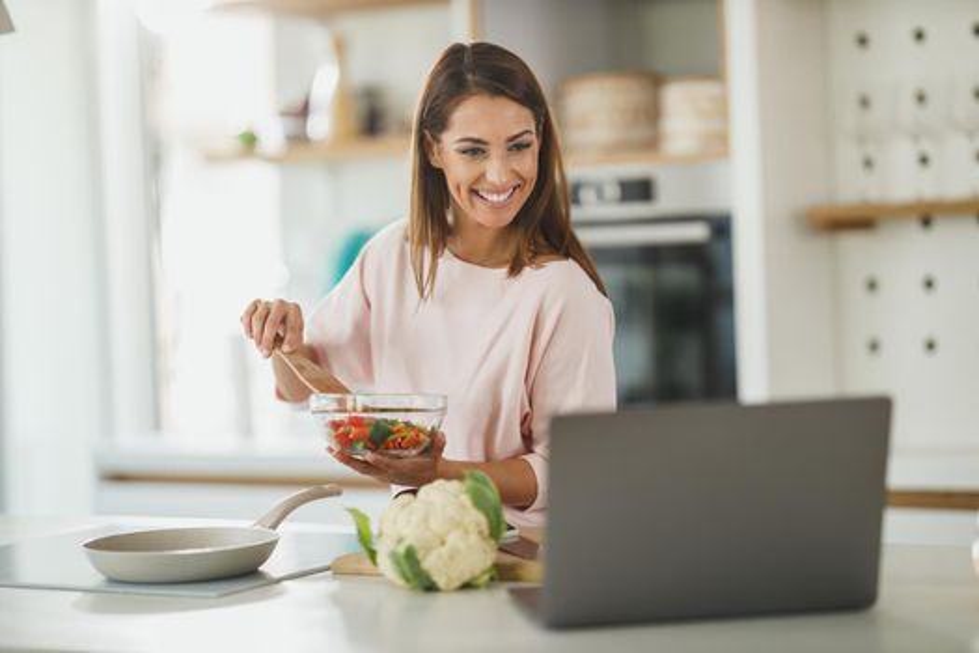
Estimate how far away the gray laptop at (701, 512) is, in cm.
137.0
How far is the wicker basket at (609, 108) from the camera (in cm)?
366.2
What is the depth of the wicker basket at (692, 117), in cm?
356.4
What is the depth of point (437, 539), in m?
1.576
